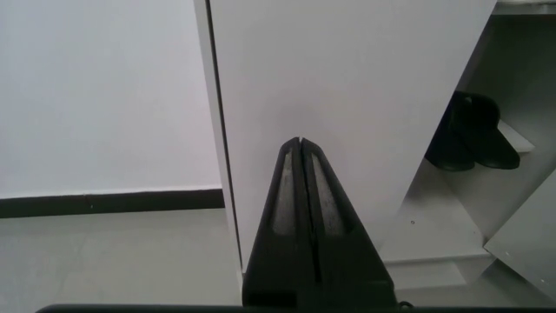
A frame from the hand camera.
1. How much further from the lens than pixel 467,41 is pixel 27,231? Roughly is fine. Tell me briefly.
0.45 meters behind.
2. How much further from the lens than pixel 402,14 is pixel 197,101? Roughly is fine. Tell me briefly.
0.33 meters behind.
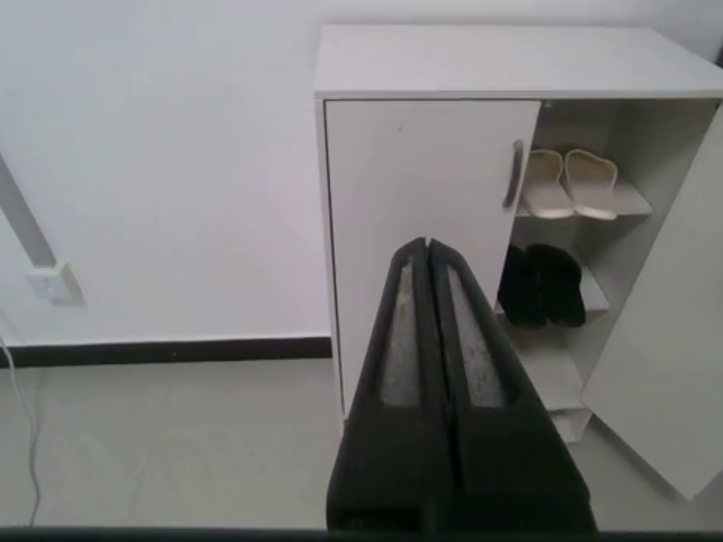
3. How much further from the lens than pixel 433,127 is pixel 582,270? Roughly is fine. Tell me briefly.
0.38 meters behind.
